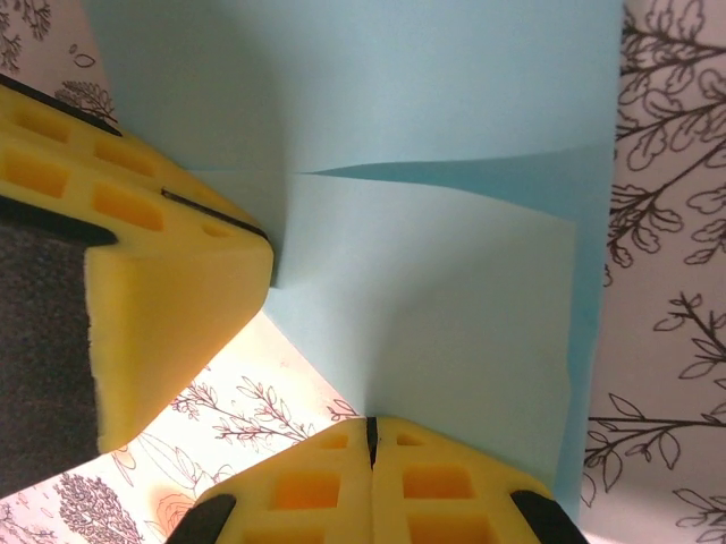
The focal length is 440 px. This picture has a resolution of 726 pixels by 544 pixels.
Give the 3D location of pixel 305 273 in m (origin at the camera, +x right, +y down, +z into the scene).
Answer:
(-0.012, 0.000, 0.087)

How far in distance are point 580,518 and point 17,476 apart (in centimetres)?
9.3

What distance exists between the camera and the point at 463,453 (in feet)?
0.240

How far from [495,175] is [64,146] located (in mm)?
66

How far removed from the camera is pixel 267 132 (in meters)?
0.081

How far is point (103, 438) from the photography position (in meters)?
0.064

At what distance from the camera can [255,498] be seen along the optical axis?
0.204 ft

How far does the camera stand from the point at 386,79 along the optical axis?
0.225 feet

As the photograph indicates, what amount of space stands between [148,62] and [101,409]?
0.066m

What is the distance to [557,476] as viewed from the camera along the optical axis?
81mm

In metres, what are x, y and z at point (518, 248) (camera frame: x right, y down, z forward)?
(0.024, -0.004, 0.069)

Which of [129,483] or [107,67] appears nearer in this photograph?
[107,67]

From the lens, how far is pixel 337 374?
0.094m

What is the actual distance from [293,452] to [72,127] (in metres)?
0.068

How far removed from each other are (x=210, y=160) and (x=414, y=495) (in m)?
0.073

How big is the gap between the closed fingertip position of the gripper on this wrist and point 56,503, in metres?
0.178

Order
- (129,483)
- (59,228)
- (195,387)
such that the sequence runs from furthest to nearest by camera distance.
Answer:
(129,483)
(195,387)
(59,228)

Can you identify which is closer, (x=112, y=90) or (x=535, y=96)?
(x=535, y=96)

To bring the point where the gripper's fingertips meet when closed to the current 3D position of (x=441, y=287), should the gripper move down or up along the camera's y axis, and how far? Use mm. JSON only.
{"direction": "up", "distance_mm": 33}

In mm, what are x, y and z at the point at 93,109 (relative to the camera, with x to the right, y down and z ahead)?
(-60, -36, 97)

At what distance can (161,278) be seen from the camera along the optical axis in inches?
2.30

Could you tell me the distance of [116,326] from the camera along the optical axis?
5.5 centimetres

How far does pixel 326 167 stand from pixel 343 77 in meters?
0.015

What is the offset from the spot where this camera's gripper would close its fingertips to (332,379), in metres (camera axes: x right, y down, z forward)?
(-0.008, -0.012, 0.002)

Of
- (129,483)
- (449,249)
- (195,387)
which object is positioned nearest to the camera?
(449,249)

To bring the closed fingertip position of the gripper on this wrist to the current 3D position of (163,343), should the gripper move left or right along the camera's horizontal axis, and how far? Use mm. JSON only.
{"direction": "left", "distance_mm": 31}
